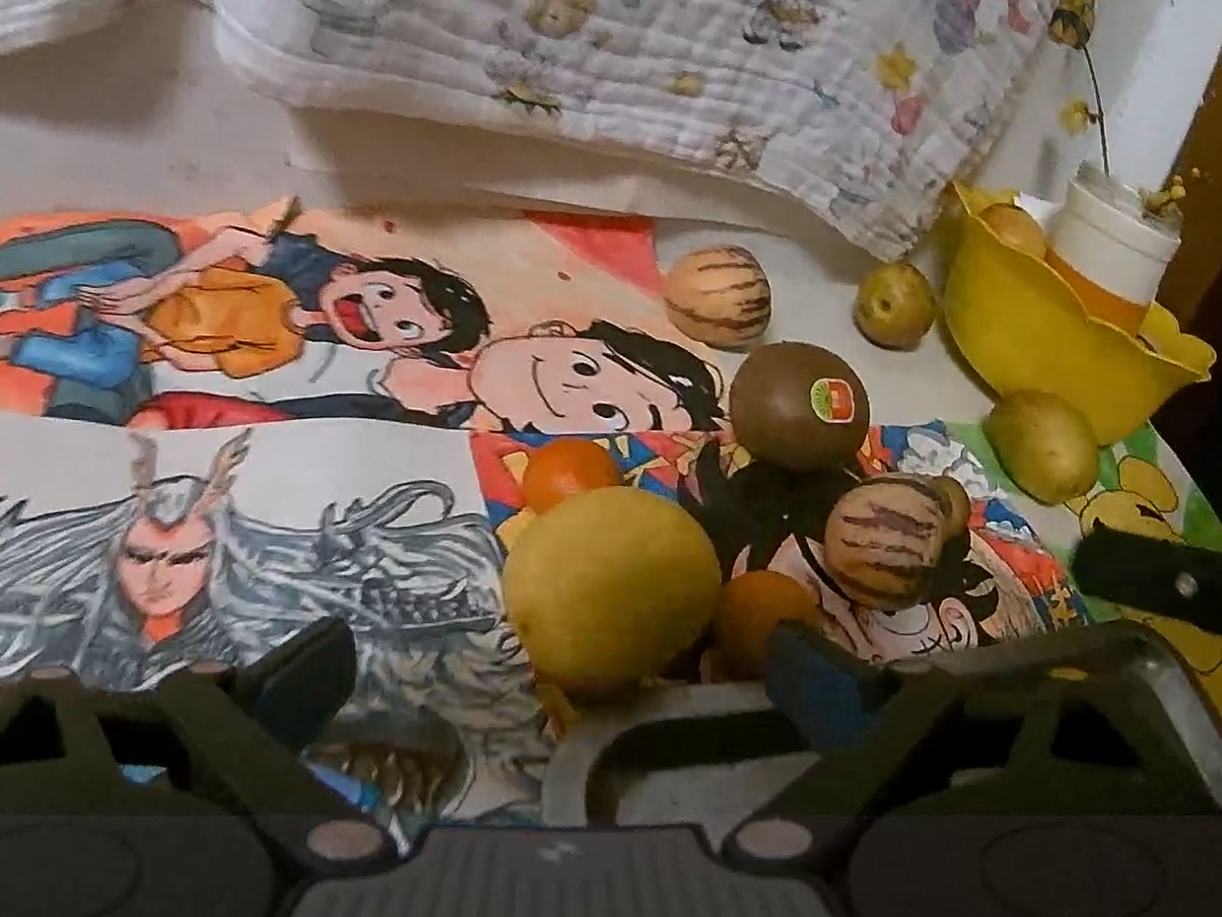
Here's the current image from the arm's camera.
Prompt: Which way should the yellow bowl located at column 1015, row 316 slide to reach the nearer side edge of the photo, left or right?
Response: Right.

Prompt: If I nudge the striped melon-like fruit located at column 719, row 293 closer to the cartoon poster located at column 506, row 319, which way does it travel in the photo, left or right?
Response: Left.

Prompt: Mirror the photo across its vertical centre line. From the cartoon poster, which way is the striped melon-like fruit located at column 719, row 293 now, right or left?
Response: Left.

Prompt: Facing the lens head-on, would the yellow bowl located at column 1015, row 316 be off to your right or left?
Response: Left.

